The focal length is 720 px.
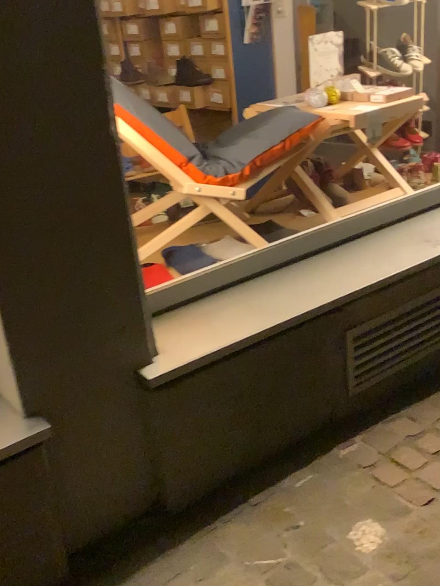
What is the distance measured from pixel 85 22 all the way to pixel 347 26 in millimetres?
2474

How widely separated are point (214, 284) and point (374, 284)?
0.48 m

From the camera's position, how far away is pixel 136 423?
6.02 feet

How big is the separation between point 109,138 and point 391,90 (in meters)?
1.38

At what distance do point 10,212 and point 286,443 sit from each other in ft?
3.54

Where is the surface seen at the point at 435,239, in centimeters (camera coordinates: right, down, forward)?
(71, -17, 240)

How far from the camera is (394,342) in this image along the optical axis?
2320 millimetres

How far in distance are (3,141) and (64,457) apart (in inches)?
30.4

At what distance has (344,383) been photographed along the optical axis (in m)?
2.21

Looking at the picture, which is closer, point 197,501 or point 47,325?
point 47,325

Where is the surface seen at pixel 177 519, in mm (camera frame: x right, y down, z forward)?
(-113, 593, 1903)

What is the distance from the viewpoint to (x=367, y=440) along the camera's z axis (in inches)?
84.0

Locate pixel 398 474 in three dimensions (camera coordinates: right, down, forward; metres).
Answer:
(0.48, 0.49, 1.99)

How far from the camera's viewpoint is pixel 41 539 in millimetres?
1680

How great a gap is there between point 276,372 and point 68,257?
719 mm

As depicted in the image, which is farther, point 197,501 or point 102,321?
point 197,501

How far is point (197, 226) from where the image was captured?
7.97ft

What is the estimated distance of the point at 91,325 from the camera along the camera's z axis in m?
1.68

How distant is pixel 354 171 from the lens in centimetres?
327

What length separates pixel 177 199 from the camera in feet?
7.65
